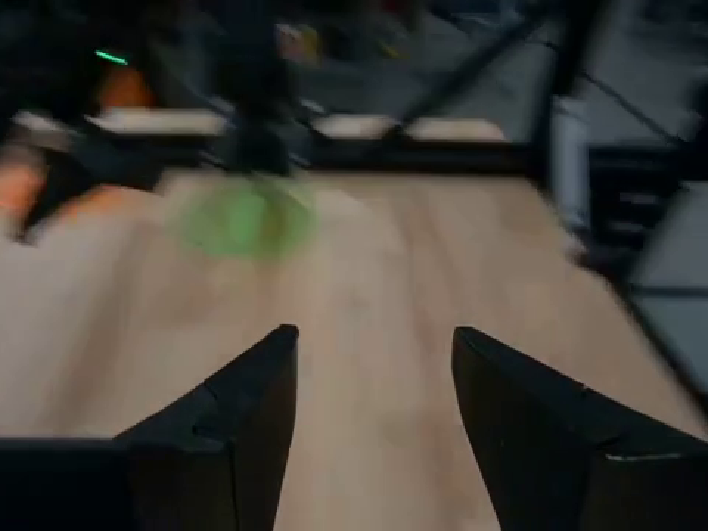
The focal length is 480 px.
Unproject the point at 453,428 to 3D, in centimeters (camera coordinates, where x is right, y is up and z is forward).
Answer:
(7.2, -11.8, 34.7)

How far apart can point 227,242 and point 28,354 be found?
20.4cm

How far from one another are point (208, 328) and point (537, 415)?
0.37m

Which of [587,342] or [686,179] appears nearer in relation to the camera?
[587,342]

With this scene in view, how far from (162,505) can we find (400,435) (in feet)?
1.05

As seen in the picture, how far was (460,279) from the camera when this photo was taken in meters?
0.48

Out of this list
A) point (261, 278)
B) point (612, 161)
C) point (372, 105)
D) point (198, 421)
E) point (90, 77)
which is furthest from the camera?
point (372, 105)

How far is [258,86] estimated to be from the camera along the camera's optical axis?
0.54 metres

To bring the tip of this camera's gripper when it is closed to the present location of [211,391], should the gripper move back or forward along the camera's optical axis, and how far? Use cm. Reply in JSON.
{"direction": "back", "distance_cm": 3.8}

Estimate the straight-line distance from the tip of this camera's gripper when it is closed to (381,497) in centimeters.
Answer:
23.3

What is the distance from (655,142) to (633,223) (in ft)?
0.40

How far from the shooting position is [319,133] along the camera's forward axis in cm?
66.7

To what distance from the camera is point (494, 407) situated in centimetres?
8.5

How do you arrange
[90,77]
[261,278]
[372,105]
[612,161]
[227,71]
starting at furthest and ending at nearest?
1. [372,105]
2. [612,161]
3. [227,71]
4. [261,278]
5. [90,77]

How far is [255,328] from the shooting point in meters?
0.41

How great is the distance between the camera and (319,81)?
2928 mm

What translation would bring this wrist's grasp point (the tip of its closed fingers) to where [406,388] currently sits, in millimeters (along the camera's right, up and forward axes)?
(34, -75, 262)

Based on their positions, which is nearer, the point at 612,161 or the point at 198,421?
the point at 198,421

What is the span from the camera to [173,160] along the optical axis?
0.61 m

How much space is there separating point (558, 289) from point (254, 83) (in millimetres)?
393

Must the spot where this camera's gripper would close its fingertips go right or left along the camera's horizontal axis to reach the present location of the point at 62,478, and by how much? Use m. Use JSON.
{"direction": "left", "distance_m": 0.028}

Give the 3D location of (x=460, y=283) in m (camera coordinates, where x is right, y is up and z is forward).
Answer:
(0.104, -0.018, 0.473)

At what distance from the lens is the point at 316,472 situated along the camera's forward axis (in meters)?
0.31

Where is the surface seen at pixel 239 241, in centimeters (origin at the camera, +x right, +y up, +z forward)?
(-12.1, 2.6, 50.1)

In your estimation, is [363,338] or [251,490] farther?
[363,338]

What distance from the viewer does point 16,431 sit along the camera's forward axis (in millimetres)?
317

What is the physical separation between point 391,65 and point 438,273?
3203 millimetres
